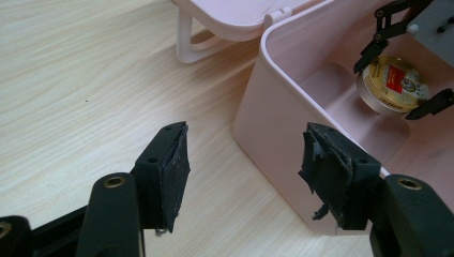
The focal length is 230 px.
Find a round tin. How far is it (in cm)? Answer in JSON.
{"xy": [393, 89], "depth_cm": 24.6}
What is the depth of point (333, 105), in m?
0.296
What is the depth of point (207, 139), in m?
0.248
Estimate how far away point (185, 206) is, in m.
0.215
